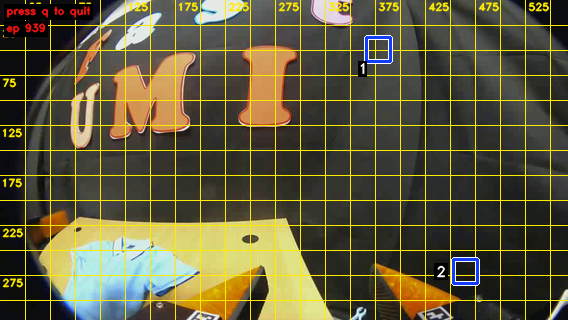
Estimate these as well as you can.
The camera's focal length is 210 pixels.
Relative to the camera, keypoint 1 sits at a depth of 53.3 cm.
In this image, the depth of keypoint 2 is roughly 34.7 cm.
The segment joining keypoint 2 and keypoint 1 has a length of 90.1 cm.
